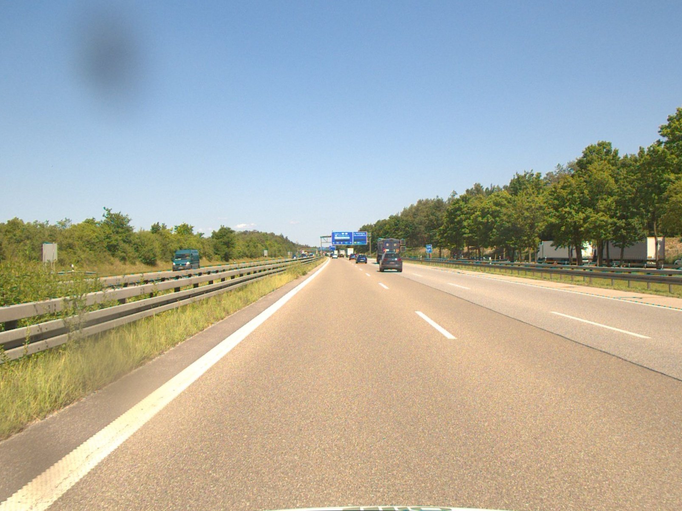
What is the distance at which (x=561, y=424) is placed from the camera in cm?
619

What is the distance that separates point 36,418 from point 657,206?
48.2 meters

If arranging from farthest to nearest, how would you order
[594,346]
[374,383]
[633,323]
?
[633,323] > [594,346] > [374,383]

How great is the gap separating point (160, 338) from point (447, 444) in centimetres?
633

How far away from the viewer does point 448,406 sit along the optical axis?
682 cm

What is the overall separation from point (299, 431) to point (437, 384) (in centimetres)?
250

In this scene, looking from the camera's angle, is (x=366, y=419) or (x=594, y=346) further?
(x=594, y=346)

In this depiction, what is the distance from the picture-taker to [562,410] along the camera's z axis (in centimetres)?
665

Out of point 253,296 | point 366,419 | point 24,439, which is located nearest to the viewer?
point 24,439

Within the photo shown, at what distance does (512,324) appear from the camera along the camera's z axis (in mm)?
14722

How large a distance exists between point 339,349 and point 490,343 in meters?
2.70

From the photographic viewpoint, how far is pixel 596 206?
66.8 meters

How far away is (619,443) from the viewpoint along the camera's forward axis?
5.46 metres

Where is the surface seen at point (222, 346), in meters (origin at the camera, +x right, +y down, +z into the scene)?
(-1.91, 1.40, 11.16)

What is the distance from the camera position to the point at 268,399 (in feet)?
23.4

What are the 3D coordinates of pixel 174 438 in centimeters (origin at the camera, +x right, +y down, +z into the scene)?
(-136, 143, 568)

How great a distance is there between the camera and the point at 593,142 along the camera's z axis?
6992 centimetres

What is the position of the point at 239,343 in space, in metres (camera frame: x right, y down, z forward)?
(-1.71, 1.41, 11.64)

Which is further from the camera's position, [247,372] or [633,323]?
[633,323]

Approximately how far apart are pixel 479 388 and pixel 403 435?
7.32 feet

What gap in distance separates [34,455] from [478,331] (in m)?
9.61

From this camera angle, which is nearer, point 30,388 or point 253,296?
point 30,388

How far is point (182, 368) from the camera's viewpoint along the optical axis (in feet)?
29.7
